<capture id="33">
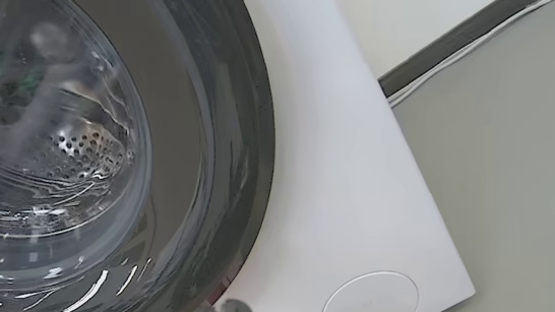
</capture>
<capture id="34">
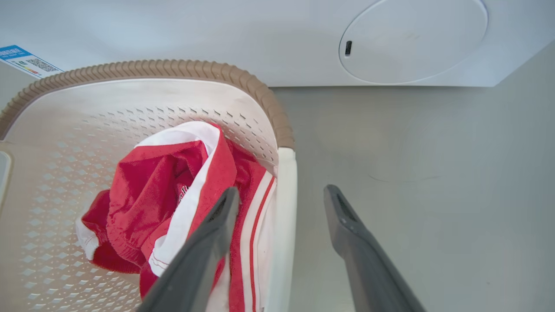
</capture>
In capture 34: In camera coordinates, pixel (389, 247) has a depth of 23cm.
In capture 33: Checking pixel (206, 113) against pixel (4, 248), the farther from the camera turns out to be pixel (4, 248).
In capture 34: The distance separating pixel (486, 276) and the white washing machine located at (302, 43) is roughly 28cm.
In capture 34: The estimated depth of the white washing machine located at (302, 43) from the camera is 18cm.
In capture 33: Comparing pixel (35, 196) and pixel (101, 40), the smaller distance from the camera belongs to pixel (101, 40).
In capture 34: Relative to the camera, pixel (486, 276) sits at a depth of 20cm.
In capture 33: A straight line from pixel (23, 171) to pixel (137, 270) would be 14cm long.
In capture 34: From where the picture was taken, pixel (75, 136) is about 23cm away.
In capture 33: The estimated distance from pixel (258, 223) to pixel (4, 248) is 25cm.
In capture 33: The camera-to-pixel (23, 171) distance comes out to 44cm.
